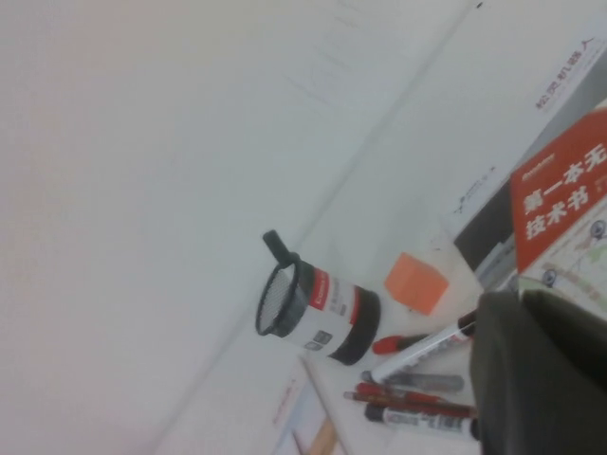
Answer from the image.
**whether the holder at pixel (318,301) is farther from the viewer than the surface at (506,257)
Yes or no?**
Yes.

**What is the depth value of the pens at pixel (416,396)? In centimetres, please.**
45.2cm.

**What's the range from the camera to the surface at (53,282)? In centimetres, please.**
92.6cm.

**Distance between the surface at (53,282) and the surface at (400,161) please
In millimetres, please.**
587mm.

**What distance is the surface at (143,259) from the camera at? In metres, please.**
0.919m.

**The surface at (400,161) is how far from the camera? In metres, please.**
0.704m.

